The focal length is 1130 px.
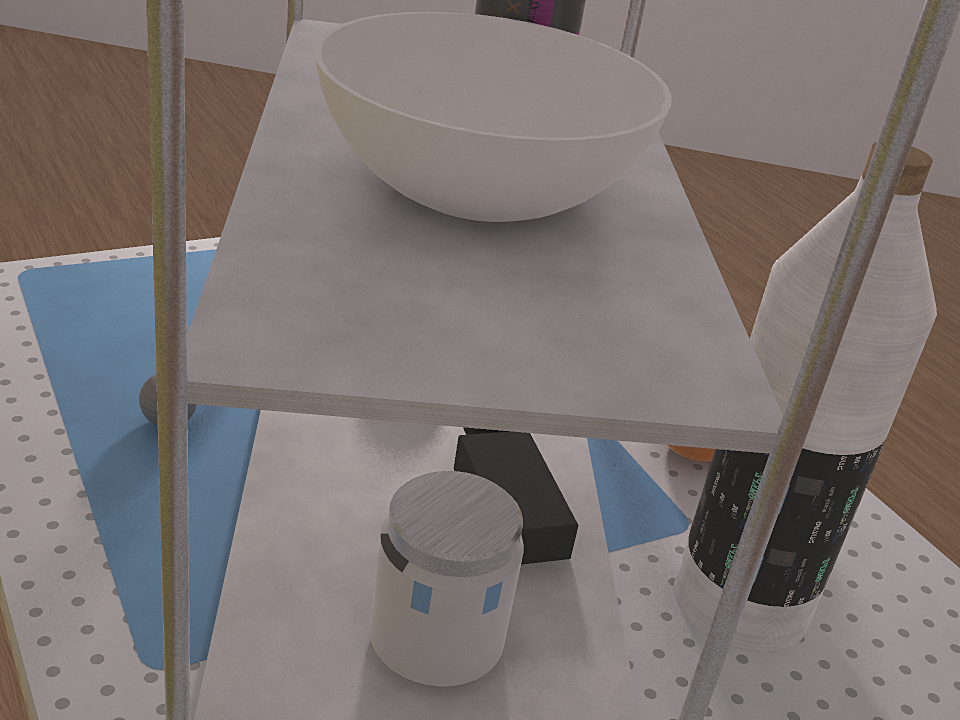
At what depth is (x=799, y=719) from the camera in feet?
2.15

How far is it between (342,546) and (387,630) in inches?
4.17

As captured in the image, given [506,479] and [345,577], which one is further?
[506,479]

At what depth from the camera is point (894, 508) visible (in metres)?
2.23

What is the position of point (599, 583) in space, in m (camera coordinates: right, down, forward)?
(0.075, 0.141, 0.712)

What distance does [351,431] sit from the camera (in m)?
0.81

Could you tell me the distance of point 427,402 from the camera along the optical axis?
1.414ft

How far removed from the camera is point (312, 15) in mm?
3649

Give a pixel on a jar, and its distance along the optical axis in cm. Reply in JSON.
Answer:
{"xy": [446, 578], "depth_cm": 58.1}

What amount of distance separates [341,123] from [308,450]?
0.31 m

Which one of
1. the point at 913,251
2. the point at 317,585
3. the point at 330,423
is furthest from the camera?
the point at 330,423

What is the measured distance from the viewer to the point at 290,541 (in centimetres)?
70.7

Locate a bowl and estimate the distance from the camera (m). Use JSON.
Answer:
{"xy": [491, 97], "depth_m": 0.645}

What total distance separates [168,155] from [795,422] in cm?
25.0

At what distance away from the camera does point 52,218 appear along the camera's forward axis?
2748 mm

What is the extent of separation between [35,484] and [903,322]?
1.763ft

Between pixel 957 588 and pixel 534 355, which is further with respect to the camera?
pixel 957 588

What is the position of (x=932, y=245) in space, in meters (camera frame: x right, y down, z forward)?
(1.325, -0.335, 3.315)

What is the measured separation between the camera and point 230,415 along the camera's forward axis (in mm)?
822
